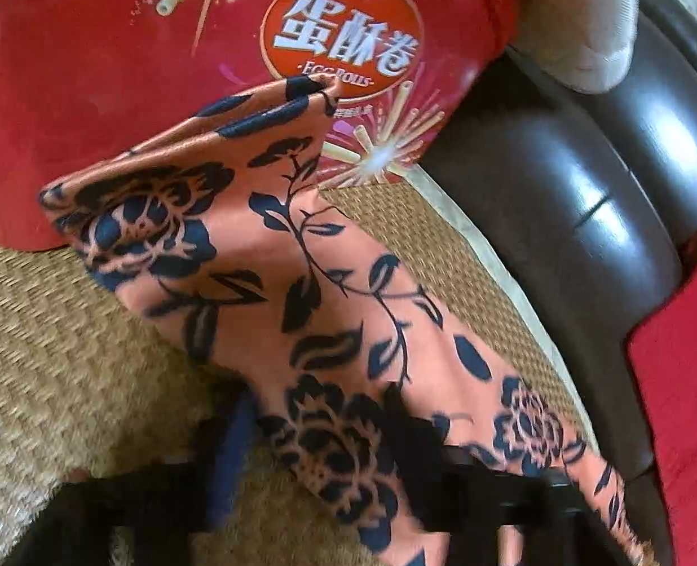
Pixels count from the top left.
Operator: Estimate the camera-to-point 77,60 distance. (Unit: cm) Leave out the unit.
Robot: 5.7
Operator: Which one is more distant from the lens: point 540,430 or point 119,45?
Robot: point 540,430
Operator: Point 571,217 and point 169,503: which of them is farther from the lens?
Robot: point 571,217
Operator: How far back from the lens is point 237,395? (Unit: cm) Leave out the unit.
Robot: 10.1
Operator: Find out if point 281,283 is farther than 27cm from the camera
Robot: no
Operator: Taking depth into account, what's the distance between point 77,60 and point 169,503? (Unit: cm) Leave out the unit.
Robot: 11.4
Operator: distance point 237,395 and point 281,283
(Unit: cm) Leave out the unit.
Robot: 4.6
